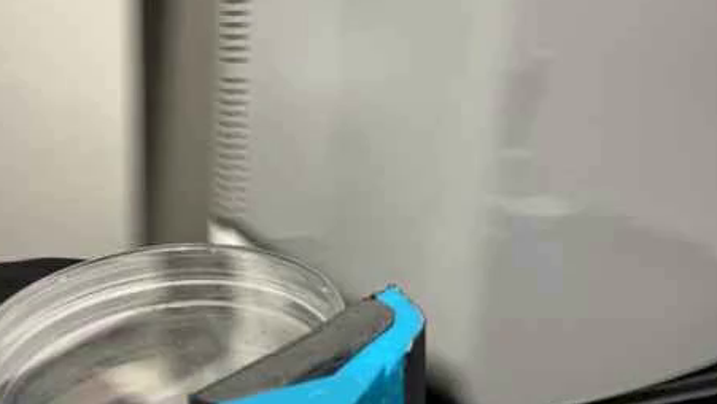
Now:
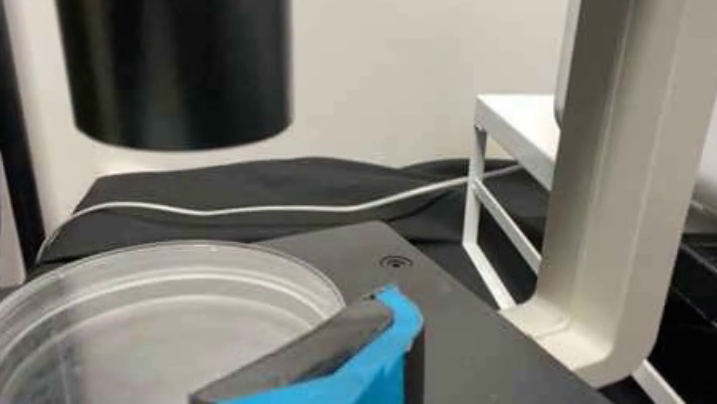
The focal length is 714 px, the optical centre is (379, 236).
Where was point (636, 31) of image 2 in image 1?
[178, 194]
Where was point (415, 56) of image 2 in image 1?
hidden
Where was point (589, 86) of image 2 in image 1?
[161, 227]
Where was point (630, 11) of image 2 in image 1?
[174, 182]
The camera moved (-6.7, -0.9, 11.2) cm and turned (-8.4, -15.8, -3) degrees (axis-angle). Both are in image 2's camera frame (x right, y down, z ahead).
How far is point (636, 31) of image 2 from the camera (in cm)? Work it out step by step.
Same point in image 1: (178, 194)
Lens distortion: small
Without the rotation = (178, 194) rotated by (8.4, 15.8, 3) degrees = (383, 85)
Parallax in x = 383 - 636 = -253 px
Pixels from centre = 383 - 379 = 4 px
Depth = (focal length * move right - pixels from centre * move ahead) / parallax = (714 * (-6.7) - 4 * 11.2) / (-253) = (-4783.8 - 44.8) / (-253) = -4828.6 / (-253) = 19.1 cm
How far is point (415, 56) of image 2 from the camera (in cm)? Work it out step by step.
Same point in image 1: hidden, so can't triangulate
Depth by eye ~ 81.3 cm
